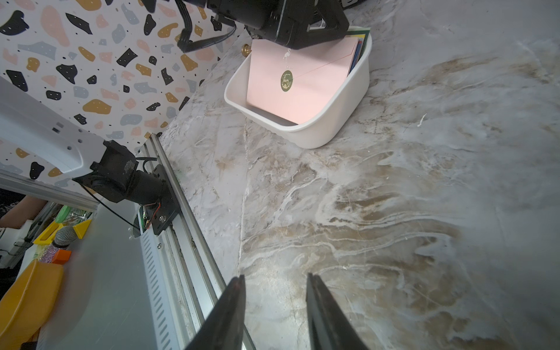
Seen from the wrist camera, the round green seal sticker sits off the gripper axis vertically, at 72 mm up.
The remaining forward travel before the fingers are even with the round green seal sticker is 288 mm.
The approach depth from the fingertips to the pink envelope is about 259 mm.
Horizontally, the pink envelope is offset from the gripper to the right.
